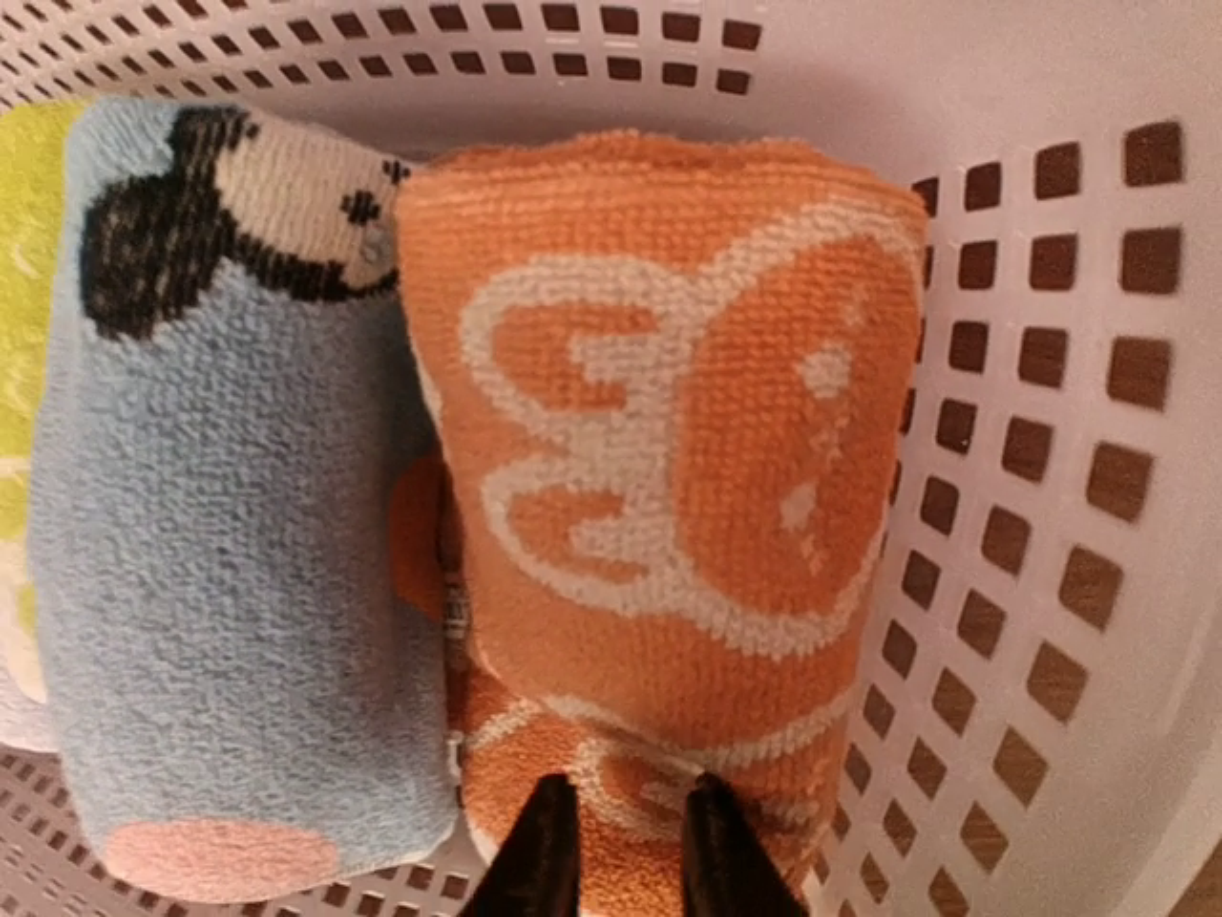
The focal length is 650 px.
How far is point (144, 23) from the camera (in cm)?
8.8
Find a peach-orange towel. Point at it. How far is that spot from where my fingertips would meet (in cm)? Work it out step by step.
Where the fingertips would meet: pixel (631, 801), depth ≈ 9.2 cm
Peach-orange towel: pixel (663, 329), depth ≈ 6.1 cm
Ahead = object depth - fingertip depth = 6.1 - 9.2 = -3.1 cm
Right of the fingertips ≈ 0.2 cm
Down from the fingertips ≈ -6.7 cm
Straight-line distance = sqrt(ahead^2 + right^2 + down^2) = sqrt((-3.1)^2 + 0.2^2 + (-6.7)^2) = 7.4 cm
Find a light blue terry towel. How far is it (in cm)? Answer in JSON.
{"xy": [243, 663], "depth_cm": 7.7}
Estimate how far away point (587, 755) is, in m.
0.082
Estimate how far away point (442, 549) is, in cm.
10.8
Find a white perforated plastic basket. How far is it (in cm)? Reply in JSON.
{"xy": [1033, 768], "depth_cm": 5.2}
